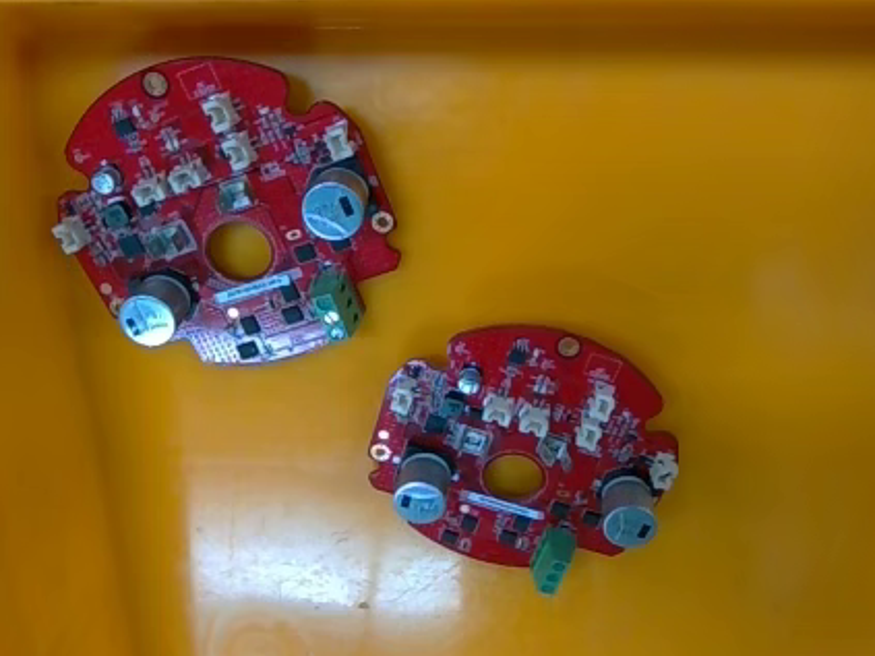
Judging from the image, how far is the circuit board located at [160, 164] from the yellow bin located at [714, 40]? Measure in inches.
6.0 inches
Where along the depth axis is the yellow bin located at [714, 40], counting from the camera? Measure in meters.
0.217 meters
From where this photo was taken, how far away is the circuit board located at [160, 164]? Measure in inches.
8.7 inches
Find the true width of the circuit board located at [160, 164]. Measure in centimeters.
8.5 centimeters
